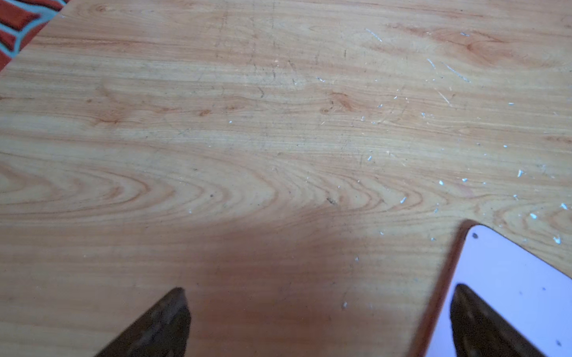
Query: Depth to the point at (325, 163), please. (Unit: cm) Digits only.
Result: 19.4
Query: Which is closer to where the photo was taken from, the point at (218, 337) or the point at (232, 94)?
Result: point at (218, 337)
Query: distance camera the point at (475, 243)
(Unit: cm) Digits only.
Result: 15.6
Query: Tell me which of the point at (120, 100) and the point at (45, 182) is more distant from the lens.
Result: point at (120, 100)
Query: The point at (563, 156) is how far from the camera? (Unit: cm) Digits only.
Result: 18.8
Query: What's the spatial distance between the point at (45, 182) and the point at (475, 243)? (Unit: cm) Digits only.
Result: 28.0
